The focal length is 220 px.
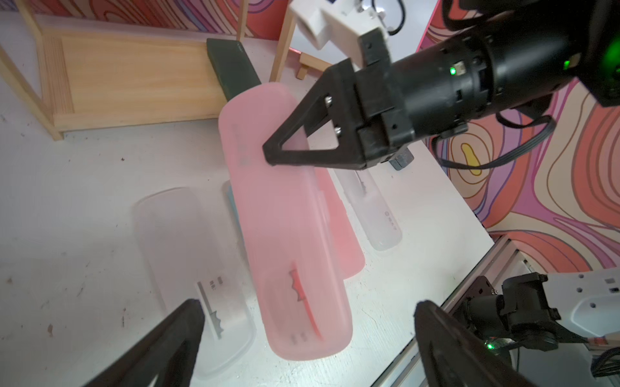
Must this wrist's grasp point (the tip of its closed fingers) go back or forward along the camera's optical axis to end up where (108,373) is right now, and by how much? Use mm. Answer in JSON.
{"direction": "back", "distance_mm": 36}

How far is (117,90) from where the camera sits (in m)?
0.32

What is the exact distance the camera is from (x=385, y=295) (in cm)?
36.9

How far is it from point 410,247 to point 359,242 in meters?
0.12

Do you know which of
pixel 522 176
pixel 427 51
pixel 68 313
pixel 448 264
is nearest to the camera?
pixel 427 51

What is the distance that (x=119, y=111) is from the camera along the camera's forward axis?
1.015ft

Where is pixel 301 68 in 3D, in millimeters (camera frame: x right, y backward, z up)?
(-26, -537, 282)

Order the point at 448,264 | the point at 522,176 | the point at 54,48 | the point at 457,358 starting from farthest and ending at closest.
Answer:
the point at 522,176
the point at 448,264
the point at 54,48
the point at 457,358

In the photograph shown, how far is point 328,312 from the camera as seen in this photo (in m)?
0.17

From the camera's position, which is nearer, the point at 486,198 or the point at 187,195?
the point at 187,195

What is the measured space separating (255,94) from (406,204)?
417 millimetres

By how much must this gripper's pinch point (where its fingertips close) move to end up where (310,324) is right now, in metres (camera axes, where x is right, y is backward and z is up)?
(-0.001, -0.080, -0.051)

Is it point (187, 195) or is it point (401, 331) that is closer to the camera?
point (187, 195)

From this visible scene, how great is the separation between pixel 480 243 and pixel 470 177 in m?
0.19

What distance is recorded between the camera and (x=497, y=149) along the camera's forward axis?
1.850ft

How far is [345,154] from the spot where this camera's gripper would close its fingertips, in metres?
0.09

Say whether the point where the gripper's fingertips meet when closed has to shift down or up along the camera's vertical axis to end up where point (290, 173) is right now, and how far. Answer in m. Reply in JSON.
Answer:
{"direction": "up", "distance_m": 0.063}

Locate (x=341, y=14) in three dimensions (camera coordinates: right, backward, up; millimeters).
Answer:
(23, -169, 128)

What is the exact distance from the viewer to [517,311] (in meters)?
0.32

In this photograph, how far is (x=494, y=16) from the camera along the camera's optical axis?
138mm

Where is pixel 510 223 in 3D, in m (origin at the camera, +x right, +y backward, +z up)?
(0.532, -0.578, -0.083)

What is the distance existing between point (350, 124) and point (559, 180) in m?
0.63

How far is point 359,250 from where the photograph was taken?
1.214 feet

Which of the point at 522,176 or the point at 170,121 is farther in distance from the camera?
the point at 522,176

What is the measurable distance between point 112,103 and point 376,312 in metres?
0.50

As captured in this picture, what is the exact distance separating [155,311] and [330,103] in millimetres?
282

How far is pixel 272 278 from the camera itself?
0.18 meters
